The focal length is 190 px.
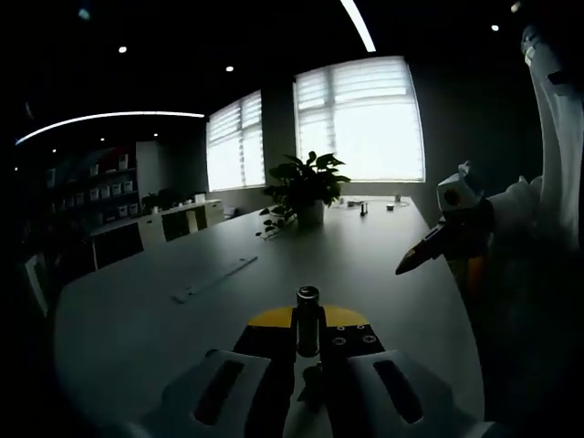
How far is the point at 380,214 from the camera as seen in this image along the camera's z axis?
3.498 ft

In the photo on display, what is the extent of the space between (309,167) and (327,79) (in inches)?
87.85

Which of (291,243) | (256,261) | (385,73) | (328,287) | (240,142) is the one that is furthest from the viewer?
(240,142)

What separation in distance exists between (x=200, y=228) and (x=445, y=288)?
11.663 ft

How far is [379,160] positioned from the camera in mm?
2222

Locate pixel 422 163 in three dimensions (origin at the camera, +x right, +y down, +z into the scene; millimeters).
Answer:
(1429, -722, 1963)

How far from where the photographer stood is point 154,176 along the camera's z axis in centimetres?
392.2

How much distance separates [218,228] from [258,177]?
237.8 cm

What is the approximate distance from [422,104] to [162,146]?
5.949m

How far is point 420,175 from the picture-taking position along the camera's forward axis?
202.3 cm

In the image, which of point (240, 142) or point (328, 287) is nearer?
point (328, 287)

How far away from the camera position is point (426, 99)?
1.662m

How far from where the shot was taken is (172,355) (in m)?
0.200

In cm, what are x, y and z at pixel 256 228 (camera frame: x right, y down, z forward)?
(-24.4, 2.8, 97.1)

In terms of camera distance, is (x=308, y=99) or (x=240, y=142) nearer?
(x=308, y=99)

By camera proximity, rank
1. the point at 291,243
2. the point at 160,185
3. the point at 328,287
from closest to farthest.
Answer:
the point at 328,287
the point at 291,243
the point at 160,185

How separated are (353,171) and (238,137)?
2.265 m

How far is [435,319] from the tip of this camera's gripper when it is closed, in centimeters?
28.1

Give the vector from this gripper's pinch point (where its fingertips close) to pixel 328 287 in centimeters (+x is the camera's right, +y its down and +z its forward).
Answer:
(5.0, 8.4, 29.1)

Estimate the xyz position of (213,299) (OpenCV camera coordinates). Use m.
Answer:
(-0.204, 0.171, 0.373)

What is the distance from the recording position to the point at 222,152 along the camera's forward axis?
356.2cm

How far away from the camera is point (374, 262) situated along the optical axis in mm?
503

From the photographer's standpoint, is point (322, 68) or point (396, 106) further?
point (322, 68)

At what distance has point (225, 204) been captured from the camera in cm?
378.0

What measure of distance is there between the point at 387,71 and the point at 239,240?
267.3 cm

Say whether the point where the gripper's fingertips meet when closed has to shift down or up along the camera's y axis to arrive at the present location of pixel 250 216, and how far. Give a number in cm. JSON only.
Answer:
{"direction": "up", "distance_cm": 10.2}

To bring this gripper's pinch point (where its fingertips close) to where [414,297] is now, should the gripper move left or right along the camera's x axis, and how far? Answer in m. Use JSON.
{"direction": "right", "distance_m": 0.217}
